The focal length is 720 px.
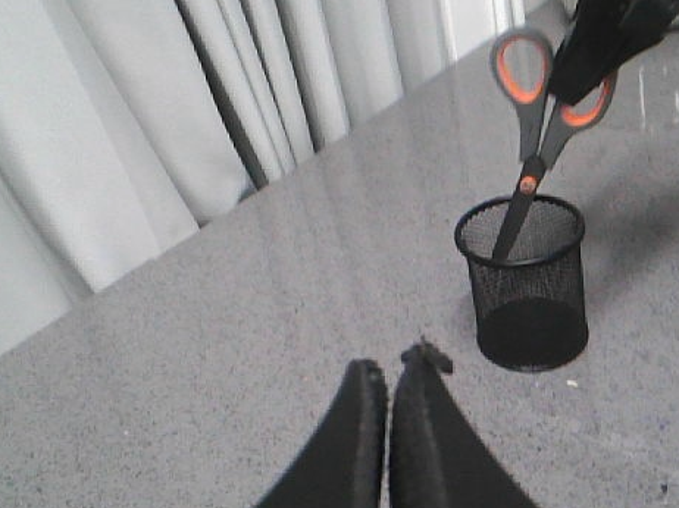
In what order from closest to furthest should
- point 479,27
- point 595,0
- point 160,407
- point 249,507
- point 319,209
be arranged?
1. point 595,0
2. point 249,507
3. point 160,407
4. point 319,209
5. point 479,27

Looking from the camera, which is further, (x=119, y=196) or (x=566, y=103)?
(x=119, y=196)

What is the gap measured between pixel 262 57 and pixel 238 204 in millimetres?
178

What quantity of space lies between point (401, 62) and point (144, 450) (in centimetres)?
68.8

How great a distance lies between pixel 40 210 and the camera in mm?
687

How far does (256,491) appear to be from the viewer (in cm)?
48.4

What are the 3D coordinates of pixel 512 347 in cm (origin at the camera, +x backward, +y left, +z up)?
(-51.2, -12.2, -6.6)

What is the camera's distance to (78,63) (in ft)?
2.13

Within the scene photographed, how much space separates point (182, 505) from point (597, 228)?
0.41 m

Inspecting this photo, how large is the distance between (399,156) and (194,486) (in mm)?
470

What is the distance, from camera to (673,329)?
0.52 metres

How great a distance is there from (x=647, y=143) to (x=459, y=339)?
35.3 centimetres

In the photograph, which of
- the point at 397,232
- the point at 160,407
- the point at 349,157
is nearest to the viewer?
the point at 160,407

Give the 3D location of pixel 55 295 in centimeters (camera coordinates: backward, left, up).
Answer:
(-70.4, 26.4, -3.8)

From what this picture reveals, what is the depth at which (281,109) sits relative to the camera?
0.89m

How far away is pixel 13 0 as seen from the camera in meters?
0.60

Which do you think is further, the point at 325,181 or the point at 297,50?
the point at 297,50

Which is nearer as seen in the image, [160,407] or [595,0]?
[595,0]

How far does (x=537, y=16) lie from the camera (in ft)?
3.84

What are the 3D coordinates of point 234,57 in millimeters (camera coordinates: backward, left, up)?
(-797, 116, 216)

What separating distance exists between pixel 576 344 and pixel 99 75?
47.4 cm

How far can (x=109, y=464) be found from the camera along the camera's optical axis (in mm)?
533

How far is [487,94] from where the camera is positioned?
94.6 centimetres
